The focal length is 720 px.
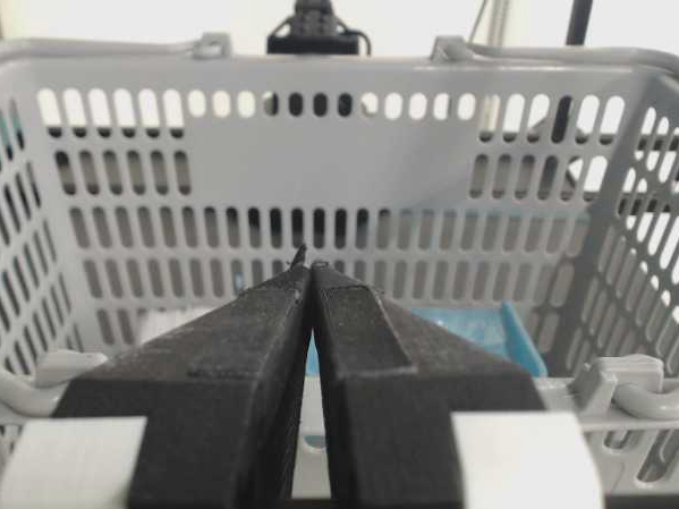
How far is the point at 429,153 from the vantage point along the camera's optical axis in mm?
498

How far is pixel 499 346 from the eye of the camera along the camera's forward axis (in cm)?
46.7

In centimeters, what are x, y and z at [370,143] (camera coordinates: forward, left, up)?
(49.2, -2.1, 7.6)

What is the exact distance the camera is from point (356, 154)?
496 mm

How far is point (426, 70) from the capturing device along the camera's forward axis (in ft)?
1.46

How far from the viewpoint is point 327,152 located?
49.4 cm

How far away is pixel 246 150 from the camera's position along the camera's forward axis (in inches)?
19.21

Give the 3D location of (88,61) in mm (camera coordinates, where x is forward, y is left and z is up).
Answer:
(433, 152, 117)

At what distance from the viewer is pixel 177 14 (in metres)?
1.07

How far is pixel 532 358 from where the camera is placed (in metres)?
0.44

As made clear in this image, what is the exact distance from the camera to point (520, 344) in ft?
1.50

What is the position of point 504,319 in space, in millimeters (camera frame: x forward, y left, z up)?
(488, -111, -43)
